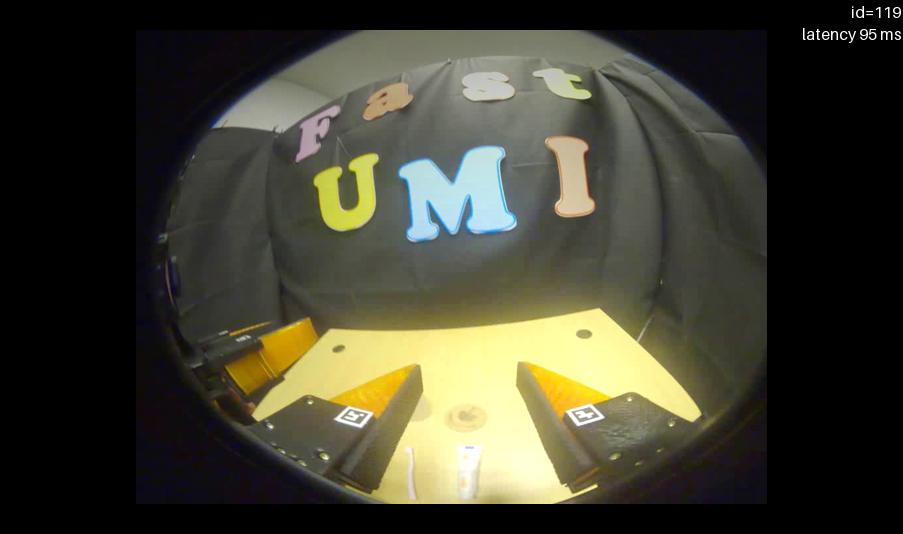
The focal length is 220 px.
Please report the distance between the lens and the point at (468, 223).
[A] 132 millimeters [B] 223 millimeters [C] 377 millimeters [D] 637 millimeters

[D] 637 millimeters

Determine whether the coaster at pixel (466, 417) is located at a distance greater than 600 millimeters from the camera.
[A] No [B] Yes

[A] No

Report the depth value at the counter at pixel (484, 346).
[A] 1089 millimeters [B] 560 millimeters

[B] 560 millimeters

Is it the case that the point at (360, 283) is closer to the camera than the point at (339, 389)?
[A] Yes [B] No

[B] No

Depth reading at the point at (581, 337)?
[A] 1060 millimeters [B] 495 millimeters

[B] 495 millimeters

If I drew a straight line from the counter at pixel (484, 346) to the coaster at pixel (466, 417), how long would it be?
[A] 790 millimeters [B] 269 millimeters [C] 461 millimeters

[B] 269 millimeters

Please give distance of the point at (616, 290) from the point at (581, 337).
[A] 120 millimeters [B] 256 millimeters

[B] 256 millimeters

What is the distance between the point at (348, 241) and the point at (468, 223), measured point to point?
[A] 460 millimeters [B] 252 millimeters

[A] 460 millimeters

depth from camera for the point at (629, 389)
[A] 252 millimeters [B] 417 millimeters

[A] 252 millimeters

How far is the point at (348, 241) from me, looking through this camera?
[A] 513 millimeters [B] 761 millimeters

[B] 761 millimeters

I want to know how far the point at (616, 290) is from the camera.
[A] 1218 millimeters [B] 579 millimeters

[B] 579 millimeters

